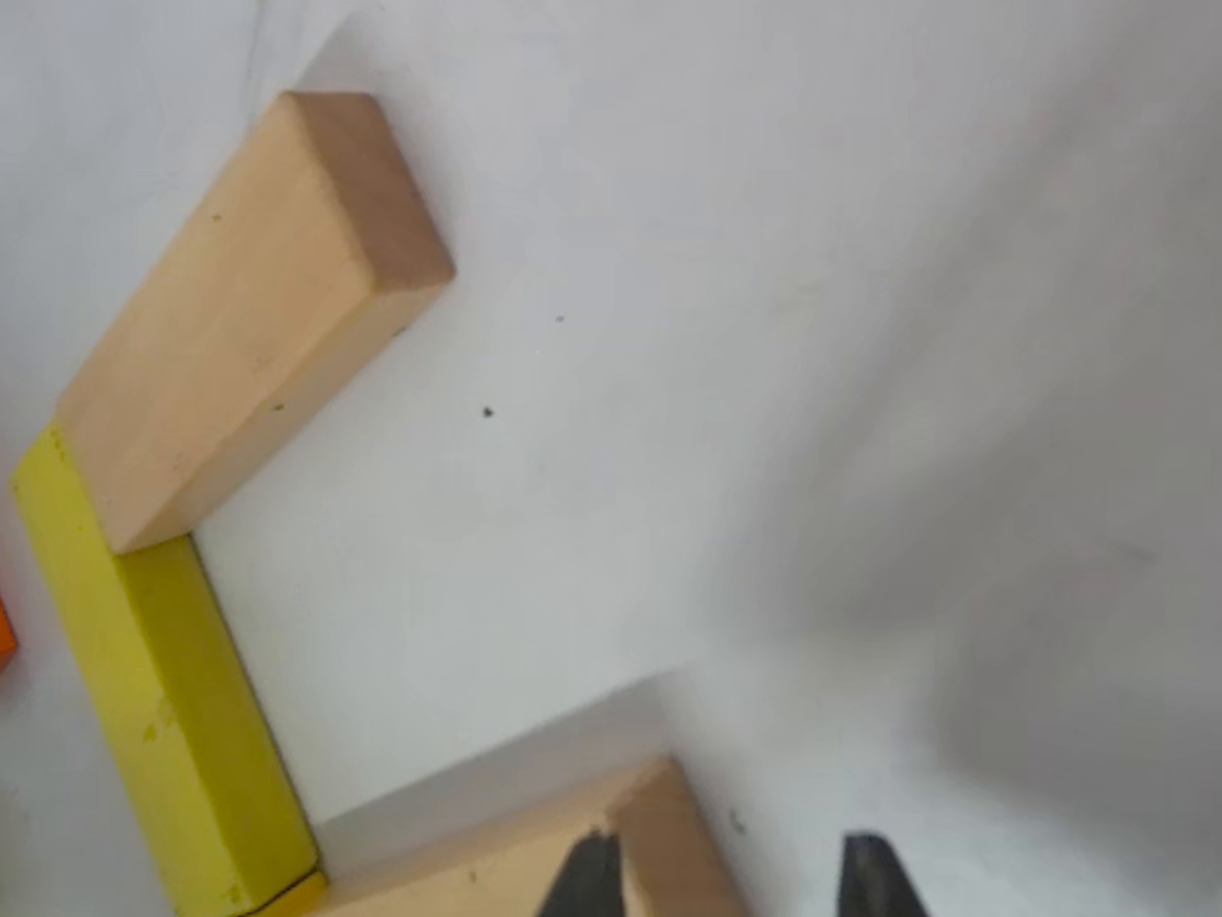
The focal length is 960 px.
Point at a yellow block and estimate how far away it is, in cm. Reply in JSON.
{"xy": [145, 629], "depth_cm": 16.2}
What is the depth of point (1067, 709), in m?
0.092
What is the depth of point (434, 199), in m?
0.126
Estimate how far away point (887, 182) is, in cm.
9.3
